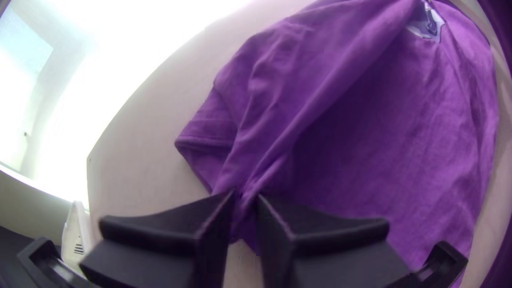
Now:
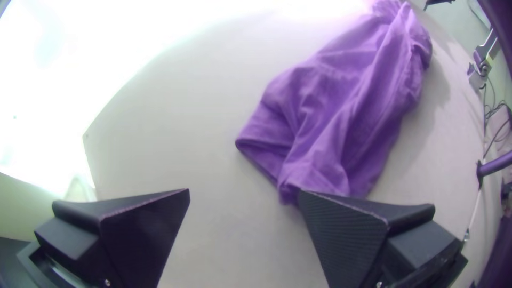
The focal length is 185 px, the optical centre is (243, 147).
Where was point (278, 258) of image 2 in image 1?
out of view
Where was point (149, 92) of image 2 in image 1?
[142, 109]
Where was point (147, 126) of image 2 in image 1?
[134, 152]
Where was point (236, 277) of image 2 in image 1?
out of view
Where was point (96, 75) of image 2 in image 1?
[103, 87]
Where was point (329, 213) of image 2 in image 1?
on the gripper
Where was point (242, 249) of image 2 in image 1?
out of view
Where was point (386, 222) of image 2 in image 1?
on the gripper
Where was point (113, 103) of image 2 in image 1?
[113, 119]
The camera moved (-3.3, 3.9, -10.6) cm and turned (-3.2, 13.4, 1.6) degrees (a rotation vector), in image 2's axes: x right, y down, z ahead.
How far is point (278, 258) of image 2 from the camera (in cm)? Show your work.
In image 1: out of view, so can't triangulate
Depth ≈ 19.1 cm
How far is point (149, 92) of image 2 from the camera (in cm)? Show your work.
In image 1: (142, 109)
Lens distortion: too large to triangulate
Depth ≈ 31.8 cm
